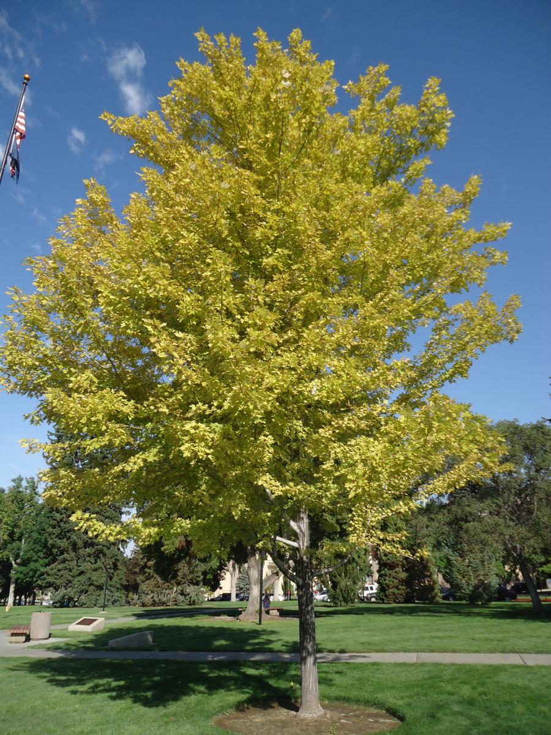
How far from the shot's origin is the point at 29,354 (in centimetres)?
743

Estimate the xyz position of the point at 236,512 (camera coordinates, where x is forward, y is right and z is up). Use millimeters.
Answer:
(6234, -497, -1851)

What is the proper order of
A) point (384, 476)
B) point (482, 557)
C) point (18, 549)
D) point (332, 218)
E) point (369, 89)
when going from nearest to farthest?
point (384, 476) → point (332, 218) → point (369, 89) → point (482, 557) → point (18, 549)

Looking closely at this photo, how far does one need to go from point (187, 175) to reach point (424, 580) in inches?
1354

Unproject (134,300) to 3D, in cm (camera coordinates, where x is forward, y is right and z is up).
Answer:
(723, -208, 99)

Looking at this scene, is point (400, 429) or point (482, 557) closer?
point (400, 429)

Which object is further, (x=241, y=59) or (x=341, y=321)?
(x=241, y=59)

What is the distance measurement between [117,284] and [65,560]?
130 ft

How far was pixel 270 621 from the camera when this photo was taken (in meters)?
22.5

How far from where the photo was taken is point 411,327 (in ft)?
25.3

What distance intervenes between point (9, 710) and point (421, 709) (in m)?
6.60

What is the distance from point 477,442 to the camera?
6.59 m

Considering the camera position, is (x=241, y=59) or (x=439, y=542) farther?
(x=439, y=542)

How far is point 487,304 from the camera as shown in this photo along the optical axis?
7172mm

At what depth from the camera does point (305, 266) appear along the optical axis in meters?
7.09

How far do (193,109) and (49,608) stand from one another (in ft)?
123

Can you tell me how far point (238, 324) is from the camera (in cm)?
672

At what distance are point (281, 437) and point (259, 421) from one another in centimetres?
111

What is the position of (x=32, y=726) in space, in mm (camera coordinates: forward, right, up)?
(7188, -3578, -5284)

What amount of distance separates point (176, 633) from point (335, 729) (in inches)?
520

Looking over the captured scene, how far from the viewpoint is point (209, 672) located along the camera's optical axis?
11.2m

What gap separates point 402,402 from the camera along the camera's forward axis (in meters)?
7.16

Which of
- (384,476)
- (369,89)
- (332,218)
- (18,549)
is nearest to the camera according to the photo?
(384,476)
